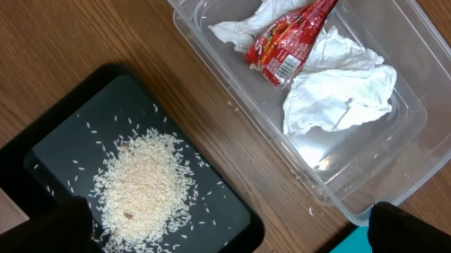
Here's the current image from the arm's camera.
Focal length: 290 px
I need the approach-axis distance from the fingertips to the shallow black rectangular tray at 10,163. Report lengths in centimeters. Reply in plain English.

Estimated 19.7 cm.

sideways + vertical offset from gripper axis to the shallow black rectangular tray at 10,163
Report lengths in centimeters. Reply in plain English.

To line the gripper up with the shallow black rectangular tray at 10,163 in its own frame, it should move 25.2 cm to the left and 12.6 cm down.

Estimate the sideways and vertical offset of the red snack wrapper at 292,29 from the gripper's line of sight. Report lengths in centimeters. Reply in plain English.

About 7.1 cm to the right and 0.9 cm up.

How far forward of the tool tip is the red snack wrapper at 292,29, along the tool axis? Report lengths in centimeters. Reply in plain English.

About 27.4 cm along the axis.

